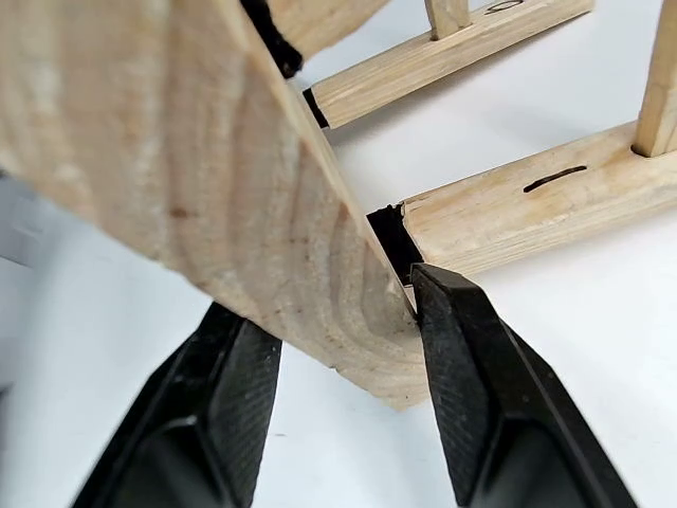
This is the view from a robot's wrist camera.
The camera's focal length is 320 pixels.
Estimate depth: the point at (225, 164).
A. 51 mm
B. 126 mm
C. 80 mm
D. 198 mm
A.
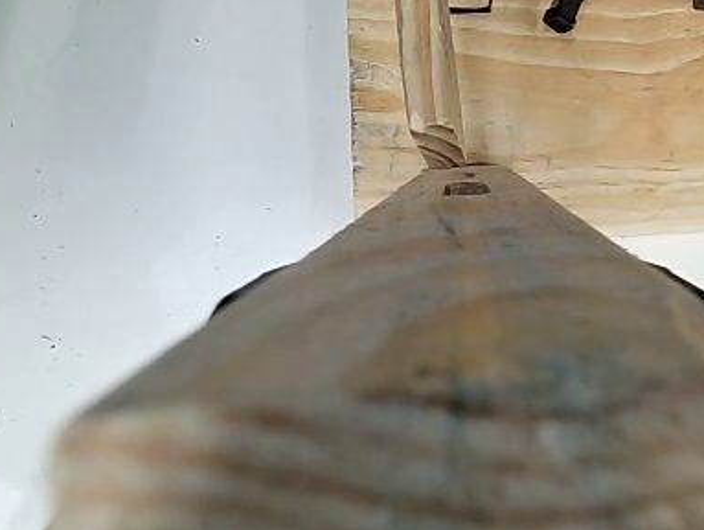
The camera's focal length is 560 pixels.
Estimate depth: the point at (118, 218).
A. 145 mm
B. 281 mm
B.
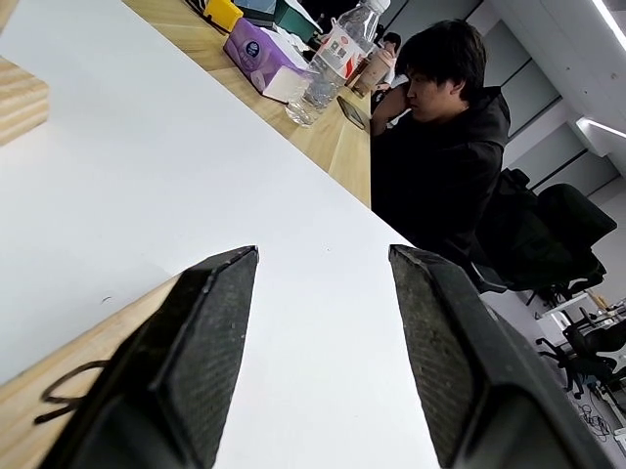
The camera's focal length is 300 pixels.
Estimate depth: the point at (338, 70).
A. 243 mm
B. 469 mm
B.
